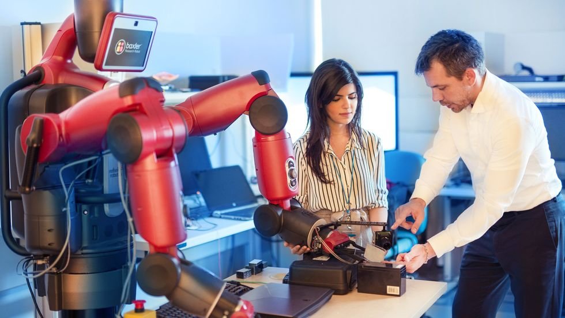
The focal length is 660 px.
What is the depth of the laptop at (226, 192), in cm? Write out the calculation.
Opposite edges: (196, 172), (252, 219)
Actual size ≈ 37.5 cm
Size in pixels = √((252 - 196)² + (219 - 172)²) = 73 px
Distance from the camera = focal length · actual size / size in pixels = 660 · 37.5 / 73 = 339.0 cm
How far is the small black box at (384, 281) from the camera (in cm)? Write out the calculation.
Opposite edges: (357, 276), (406, 280)
Actual size ≈ 13.7 cm
Size in pixels = √((406 - 357)² + (280 - 276)²) = 49 px
Distance from the camera = focal length · actual size / size in pixels = 660 · 13.7 / 49 = 184.5 cm
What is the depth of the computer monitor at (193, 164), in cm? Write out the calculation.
Opposite edges: (190, 137), (198, 190)
Actual size ≈ 28.2 cm
Size in pixels = √((198 - 190)² + (190 - 137)²) = 54 px
Distance from the camera = focal length · actual size / size in pixels = 660 · 28.2 / 54 = 344.7 cm
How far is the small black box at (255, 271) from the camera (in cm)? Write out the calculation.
Opposite edges: (244, 267), (263, 268)
Actual size ≈ 6.0 cm
Size in pixels = √((263 - 244)² + (268 - 267)²) = 19 px
Distance from the camera = focal length · actual size / size in pixels = 660 · 6.0 / 19 = 208.4 cm
